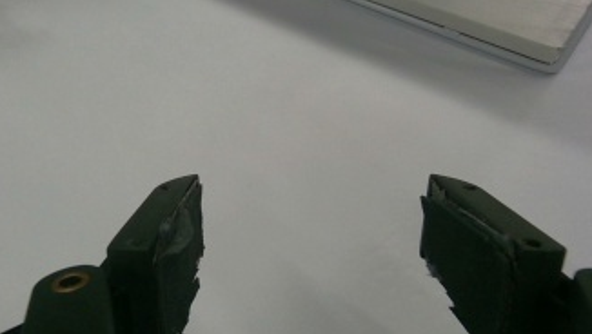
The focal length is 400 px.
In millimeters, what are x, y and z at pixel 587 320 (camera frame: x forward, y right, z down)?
(60, 43, 23)

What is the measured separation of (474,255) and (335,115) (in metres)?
0.142

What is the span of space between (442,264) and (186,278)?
0.058m

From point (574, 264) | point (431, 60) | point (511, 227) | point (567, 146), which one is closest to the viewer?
point (511, 227)

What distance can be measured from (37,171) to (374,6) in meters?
0.223

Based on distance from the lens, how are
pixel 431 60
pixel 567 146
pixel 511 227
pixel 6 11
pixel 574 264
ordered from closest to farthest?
pixel 511 227 → pixel 574 264 → pixel 567 146 → pixel 431 60 → pixel 6 11

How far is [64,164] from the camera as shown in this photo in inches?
8.20

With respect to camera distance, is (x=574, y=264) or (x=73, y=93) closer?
(x=574, y=264)

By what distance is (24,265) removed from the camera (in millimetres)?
175

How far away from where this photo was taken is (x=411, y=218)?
17.5 centimetres

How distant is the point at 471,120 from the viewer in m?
0.202

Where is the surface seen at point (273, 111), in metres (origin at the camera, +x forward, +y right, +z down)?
(0.220, -0.013, -0.031)

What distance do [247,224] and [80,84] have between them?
0.153 m

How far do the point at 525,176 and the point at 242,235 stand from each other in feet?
0.429

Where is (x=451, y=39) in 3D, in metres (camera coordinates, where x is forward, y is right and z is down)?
(0.236, 0.090, -0.074)

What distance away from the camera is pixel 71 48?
0.265 metres

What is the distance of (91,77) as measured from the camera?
0.248 meters

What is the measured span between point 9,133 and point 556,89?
0.302 m

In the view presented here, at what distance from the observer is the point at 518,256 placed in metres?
0.069

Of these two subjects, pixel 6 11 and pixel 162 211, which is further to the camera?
pixel 6 11

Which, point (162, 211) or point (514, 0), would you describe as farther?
point (514, 0)

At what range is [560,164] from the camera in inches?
7.26

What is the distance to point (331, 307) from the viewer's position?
6.15 inches
